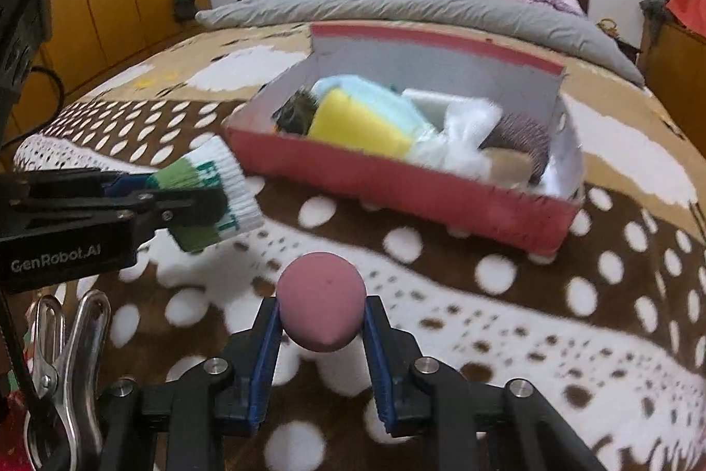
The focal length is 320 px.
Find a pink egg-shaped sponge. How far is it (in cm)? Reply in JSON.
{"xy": [321, 293], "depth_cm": 11.2}
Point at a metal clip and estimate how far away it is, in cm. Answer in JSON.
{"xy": [74, 391], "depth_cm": 5.5}
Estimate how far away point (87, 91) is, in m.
1.58
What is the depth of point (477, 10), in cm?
71.4
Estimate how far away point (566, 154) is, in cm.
20.7
